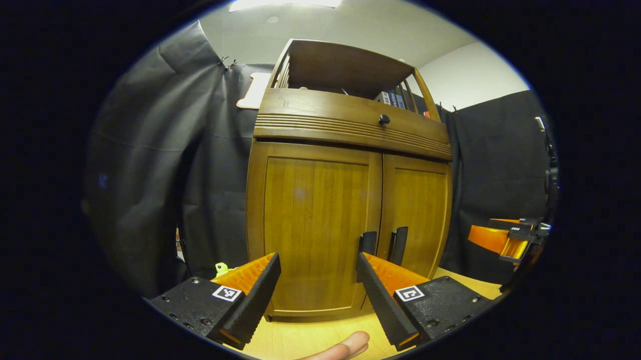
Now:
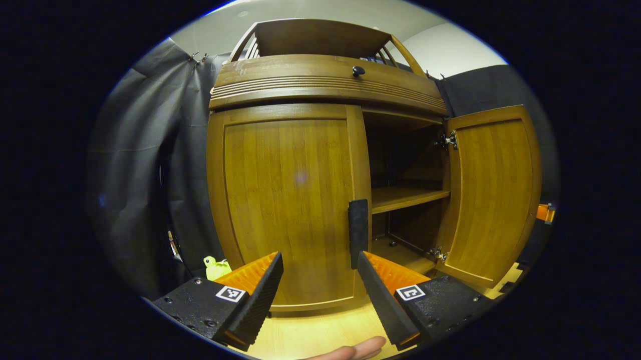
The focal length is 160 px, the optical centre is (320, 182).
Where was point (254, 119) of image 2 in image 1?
[294, 156]
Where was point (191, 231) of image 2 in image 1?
[199, 235]
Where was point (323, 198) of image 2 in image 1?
[342, 227]
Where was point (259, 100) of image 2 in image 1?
[300, 138]
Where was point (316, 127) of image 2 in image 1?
[344, 170]
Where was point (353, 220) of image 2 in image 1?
[364, 246]
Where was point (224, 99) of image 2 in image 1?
[269, 130]
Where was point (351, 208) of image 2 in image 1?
[364, 237]
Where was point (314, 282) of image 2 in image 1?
[322, 293]
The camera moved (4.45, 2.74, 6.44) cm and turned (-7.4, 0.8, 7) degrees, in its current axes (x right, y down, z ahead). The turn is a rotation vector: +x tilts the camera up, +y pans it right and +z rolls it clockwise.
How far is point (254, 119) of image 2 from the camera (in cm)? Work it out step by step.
Match in image 1: (294, 156)
Lens distortion: too large to triangulate
Depth by eye ≈ 22.3 cm
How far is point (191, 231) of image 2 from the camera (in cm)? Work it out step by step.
Match in image 1: (199, 235)
Lens distortion: too large to triangulate
Depth by eye ≈ 52.4 cm
